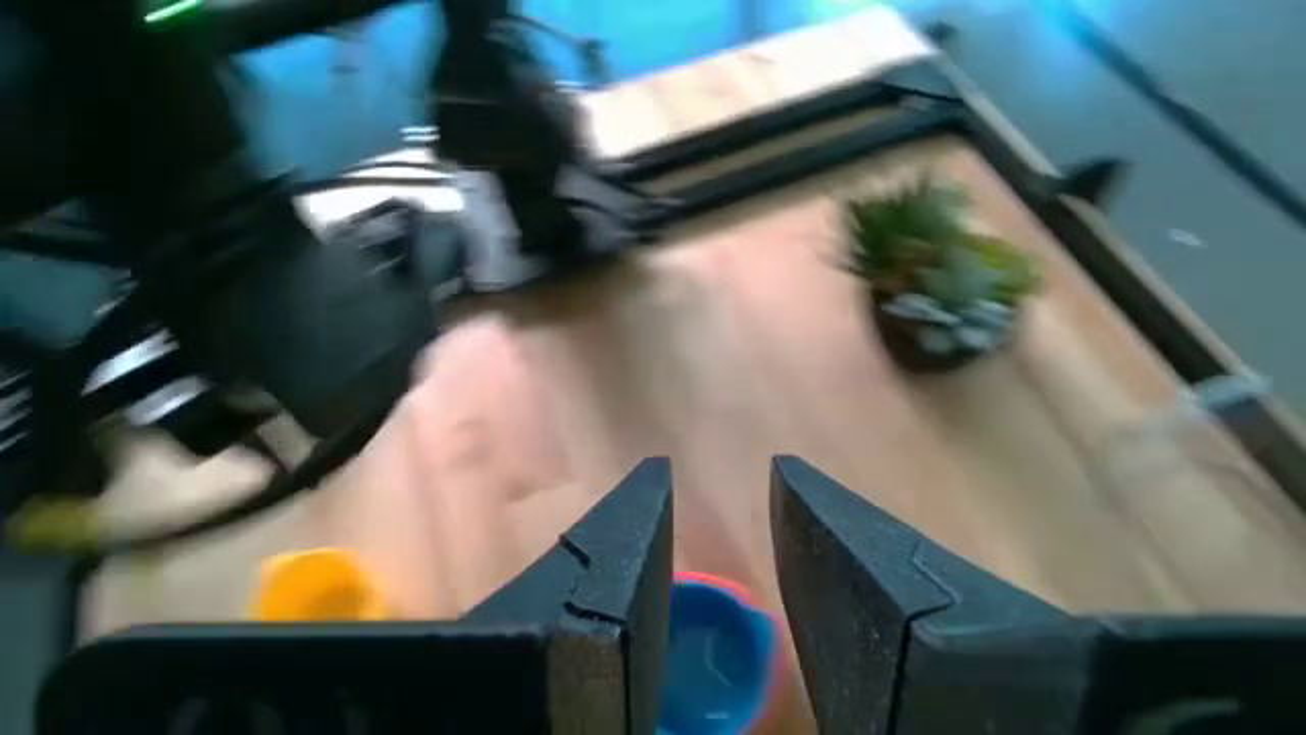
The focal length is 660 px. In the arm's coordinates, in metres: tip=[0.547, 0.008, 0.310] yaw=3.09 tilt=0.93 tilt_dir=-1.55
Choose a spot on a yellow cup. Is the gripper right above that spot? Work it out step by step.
Yellow cup: at (315, 584)
Where the gripper would land: (738, 689)
Gap right in the picture: about -0.244 m
Gap up in the picture: about 0.058 m
Picture right, in the arm's axes = (cos(yaw), sin(yaw)) = (cos(3.09), sin(3.09)) = (-0.999, 0.052)
Picture up, in the arm's axes = (-sin(yaw), cos(yaw)) = (-0.052, -0.999)
Move = gap right * picture right + gap up * picture up = -0.244 * (-0.999, 0.052) + 0.058 * (-0.052, -0.999) = (0.241, -0.071) m
New position = tip + move = (0.547, 0.008) + (0.241, -0.071) = (0.788, -0.063) m
Distance to move = sqrt(0.241^2 + (-0.071)^2) = 0.251 m
Lined up (within 0.02 m)? 0.251 >= 0.02, so no
